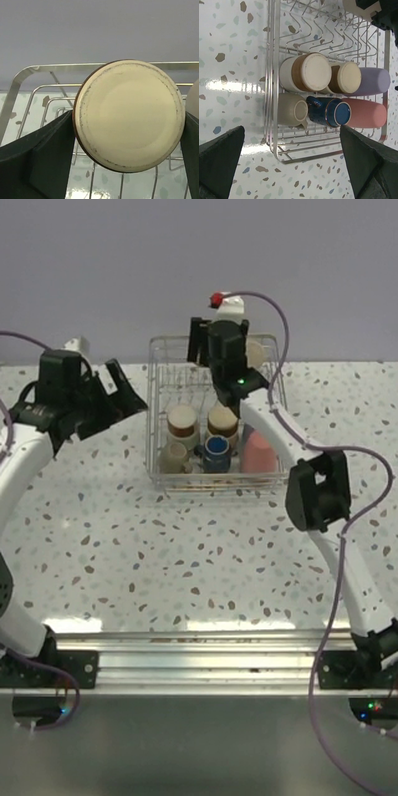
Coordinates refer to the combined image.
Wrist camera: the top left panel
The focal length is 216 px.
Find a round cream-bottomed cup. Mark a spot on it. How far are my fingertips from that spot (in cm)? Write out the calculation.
Where the fingertips would meet: pixel (128, 116), depth ~ 14.9 cm
Round cream-bottomed cup: pixel (128, 112), depth ~ 11.7 cm
Forward = object depth - fingertip depth = 11.7 - 14.9 = -3.2 cm
Right of the fingertips ~ 0.1 cm
Down from the fingertips ~ -0.6 cm
Straight-line distance = sqrt(forward**2 + right**2 + down**2) = sqrt((-3.2)**2 + 0.1**2 + (-0.6)**2) = 3.3 cm
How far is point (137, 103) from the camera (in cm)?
11.8
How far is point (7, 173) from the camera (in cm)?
6.7
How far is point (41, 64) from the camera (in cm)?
30.8
